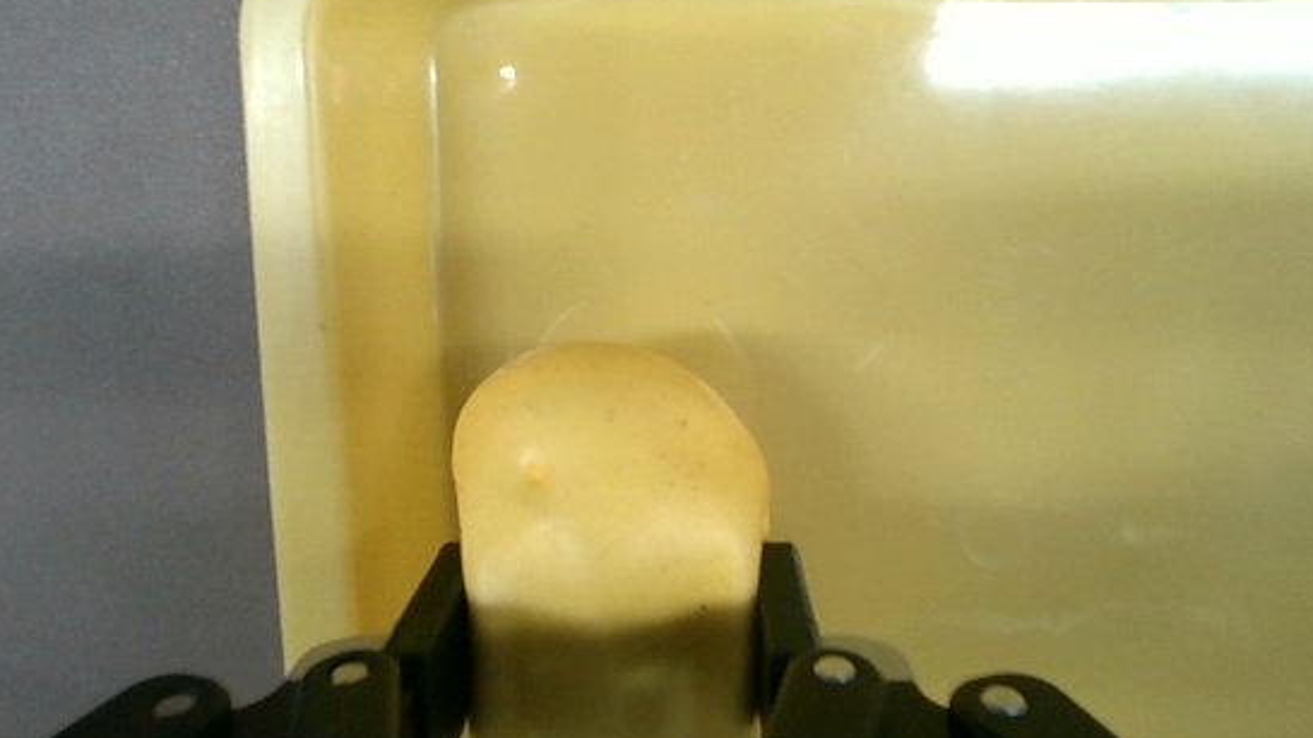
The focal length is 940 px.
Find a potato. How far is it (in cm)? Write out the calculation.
Pixel: (609, 525)
Endpoints: (467, 596), (756, 596)
Size in the image = 756 - 467 = 289 px
True size ~ 4.2 cm
Distance from the camera = focal length * true size / size in the image = 940 * 4.2 / 289 = 13.7 cm
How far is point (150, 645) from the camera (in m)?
0.204
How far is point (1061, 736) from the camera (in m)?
0.102
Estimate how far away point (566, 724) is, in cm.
12.9
